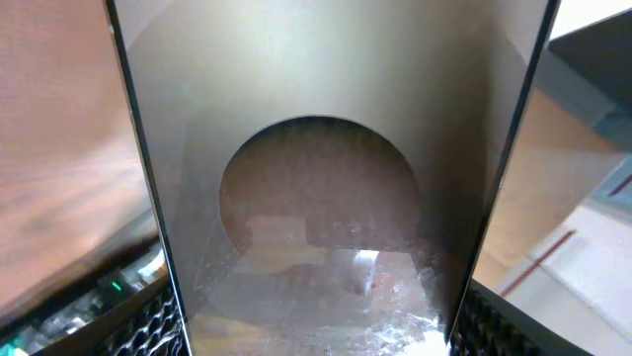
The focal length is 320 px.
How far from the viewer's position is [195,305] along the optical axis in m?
0.091

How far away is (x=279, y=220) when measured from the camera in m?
0.078

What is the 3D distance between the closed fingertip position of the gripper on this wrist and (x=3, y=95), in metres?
0.208

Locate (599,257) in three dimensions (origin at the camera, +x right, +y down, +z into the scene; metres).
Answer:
(2.043, 0.573, 2.304)

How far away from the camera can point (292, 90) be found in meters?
0.064

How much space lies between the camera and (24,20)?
0.160 metres

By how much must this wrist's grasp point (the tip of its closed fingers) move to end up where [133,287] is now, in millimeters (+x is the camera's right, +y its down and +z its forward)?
(-296, 141, 417)

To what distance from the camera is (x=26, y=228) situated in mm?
271

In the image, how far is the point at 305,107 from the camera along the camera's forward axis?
0.216 ft

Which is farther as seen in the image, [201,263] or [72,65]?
[72,65]

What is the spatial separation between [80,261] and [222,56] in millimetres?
466

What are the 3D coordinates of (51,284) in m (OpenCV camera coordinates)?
(-0.321, 0.127, 0.382)

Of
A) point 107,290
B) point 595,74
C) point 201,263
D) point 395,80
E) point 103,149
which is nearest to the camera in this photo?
point 395,80

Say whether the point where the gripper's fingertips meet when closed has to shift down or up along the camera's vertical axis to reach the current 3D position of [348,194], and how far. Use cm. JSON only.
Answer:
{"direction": "up", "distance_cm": 3.0}

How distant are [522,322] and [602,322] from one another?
3207mm

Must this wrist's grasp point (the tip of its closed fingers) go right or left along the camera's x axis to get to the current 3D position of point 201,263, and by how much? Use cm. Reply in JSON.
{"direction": "left", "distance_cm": 3.0}

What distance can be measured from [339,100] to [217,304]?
66 millimetres

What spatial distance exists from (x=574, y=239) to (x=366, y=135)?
3.222 m

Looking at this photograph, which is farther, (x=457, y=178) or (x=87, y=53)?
(x=87, y=53)

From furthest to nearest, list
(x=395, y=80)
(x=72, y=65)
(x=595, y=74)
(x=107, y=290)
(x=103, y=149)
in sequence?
(x=595, y=74) → (x=107, y=290) → (x=103, y=149) → (x=72, y=65) → (x=395, y=80)

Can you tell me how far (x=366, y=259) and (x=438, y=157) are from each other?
32mm

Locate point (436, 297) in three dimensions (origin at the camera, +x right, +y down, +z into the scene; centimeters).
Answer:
(3.2, 3.2, 8.7)

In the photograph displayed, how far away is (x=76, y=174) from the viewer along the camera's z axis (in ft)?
0.917

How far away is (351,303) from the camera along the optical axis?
8.9 cm

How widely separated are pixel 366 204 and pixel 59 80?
0.225m

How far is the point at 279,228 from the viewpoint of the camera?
8.0 cm
